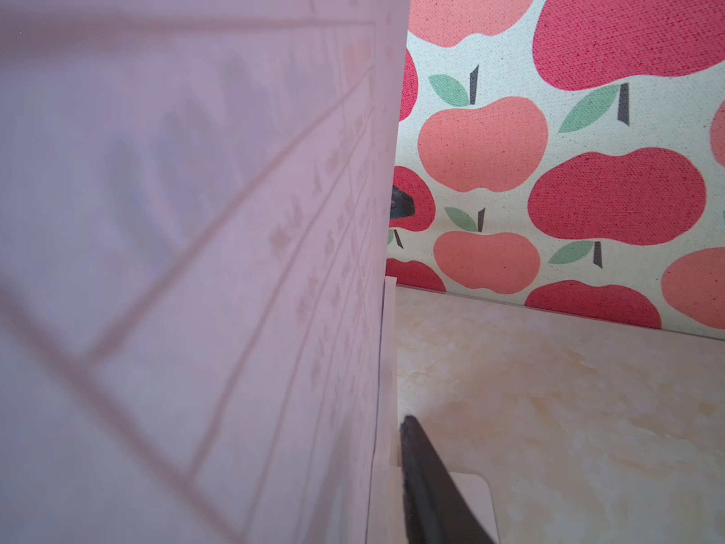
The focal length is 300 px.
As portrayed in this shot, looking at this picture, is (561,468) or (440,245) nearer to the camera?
(561,468)

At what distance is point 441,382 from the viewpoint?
1.650ft

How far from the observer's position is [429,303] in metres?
0.637

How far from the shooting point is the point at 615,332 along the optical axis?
0.485 metres

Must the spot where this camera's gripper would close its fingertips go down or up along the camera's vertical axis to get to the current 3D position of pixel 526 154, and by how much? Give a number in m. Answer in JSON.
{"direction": "up", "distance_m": 0.207}

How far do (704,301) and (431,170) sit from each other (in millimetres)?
419

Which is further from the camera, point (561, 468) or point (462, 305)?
point (462, 305)

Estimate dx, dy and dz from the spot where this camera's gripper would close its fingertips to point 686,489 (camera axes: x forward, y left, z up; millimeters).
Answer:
(245, -346, -168)

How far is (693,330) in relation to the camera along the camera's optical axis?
1.533ft

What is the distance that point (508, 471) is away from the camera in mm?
394

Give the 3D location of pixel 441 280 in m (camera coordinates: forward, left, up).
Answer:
(0.664, -0.170, -0.016)

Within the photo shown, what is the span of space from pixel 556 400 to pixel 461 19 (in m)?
0.495

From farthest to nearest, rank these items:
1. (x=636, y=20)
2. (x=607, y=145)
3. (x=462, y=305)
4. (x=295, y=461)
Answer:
(x=462, y=305) > (x=607, y=145) > (x=636, y=20) > (x=295, y=461)

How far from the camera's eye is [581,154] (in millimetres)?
412

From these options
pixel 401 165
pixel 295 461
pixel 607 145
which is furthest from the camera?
pixel 401 165

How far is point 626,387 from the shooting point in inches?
16.77

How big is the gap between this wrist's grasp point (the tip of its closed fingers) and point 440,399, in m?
0.429

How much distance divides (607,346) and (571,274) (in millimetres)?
111

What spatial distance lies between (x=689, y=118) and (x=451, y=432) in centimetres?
45.1

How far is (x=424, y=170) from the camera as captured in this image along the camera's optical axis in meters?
0.538

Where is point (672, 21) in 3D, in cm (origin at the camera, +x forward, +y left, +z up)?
(30.9, -31.2, 23.5)

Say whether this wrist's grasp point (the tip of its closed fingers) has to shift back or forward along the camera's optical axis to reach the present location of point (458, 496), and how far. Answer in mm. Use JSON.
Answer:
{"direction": "back", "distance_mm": 30}

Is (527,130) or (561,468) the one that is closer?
(561,468)

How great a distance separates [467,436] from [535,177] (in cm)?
36.2

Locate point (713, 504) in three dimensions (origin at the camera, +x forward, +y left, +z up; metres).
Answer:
(0.329, -0.356, -0.221)

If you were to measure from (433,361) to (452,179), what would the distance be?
29.4 centimetres

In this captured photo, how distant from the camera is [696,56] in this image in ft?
1.037
